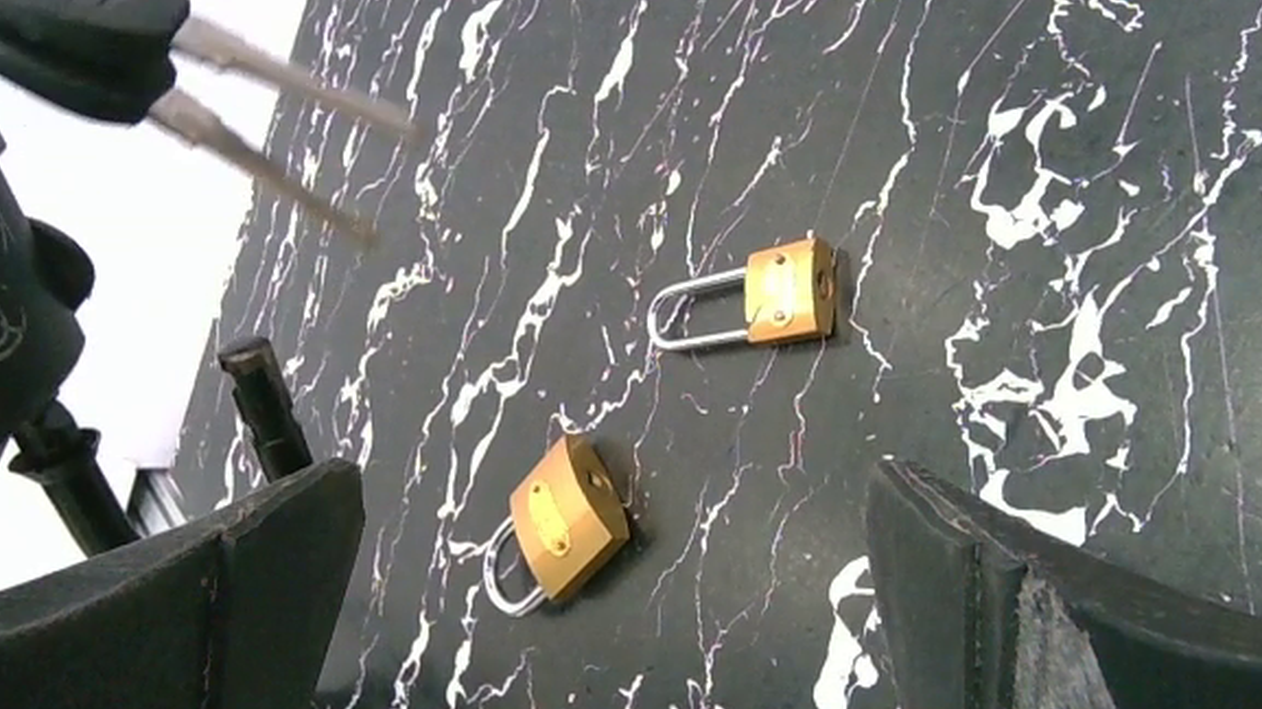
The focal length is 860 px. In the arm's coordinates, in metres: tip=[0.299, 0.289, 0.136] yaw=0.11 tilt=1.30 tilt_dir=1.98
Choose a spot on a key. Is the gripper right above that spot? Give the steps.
Key: pixel (66, 14)
Going straight down, the gripper lands at: (934, 528)
Offset right in the picture ≈ 0.000 m
Offset up in the picture ≈ 0.044 m
Picture right, in the arm's axes = (cos(yaw), sin(yaw)) = (cos(0.11), sin(0.11)) = (0.994, 0.110)
Picture up, in the arm's axes = (-sin(yaw), cos(yaw)) = (-0.110, 0.994)
Move = offset right × picture right + offset up × picture up = 0.000 × (0.994, 0.110) + 0.044 × (-0.110, 0.994) = (-0.005, 0.044) m
New position = tip + move = (0.299, 0.289) + (-0.005, 0.044) = (0.294, 0.333) m
Distance to move = √((-0.005)² + 0.044²) = 0.044 m
Lined up (within 0.02 m)? 0.044 ≥ 0.02, so no
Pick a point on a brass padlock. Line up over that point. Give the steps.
Brass padlock: pixel (565, 521)
Going straight down, the gripper lands at: (934, 528)
Offset right in the picture ≈ -0.130 m
Offset up in the picture ≈ 0.011 m
Picture right, in the arm's axes = (cos(yaw), sin(yaw)) = (cos(0.11), sin(0.11)) = (0.994, 0.110)
Picture up, in the arm's axes = (-sin(yaw), cos(yaw)) = (-0.110, 0.994)
Move = offset right × picture right + offset up × picture up = -0.130 × (0.994, 0.110) + 0.011 × (-0.110, 0.994) = (-0.130, -0.003) m
New position = tip + move = (0.299, 0.289) + (-0.130, -0.003) = (0.169, 0.286) m
Distance to move = √((-0.130)² + (-0.003)²) = 0.130 m
Lined up before moving (within 0.02 m)? 0.130 ≥ 0.02, so no
